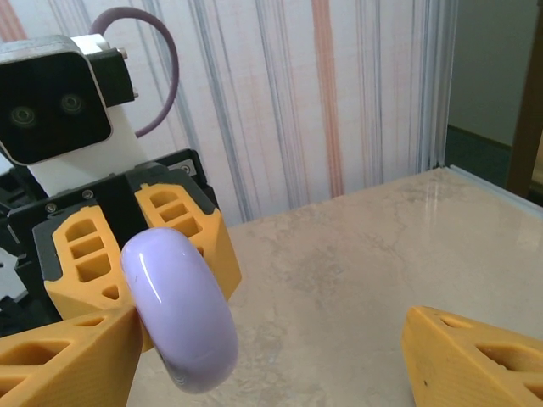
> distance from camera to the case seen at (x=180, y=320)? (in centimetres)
8.1cm
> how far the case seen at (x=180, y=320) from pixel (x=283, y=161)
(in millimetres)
678mm
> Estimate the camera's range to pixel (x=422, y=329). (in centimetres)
8.3cm
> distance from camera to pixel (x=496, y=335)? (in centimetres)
7.4cm
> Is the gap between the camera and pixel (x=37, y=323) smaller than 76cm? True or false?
true
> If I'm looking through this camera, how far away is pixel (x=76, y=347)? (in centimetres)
6.9cm
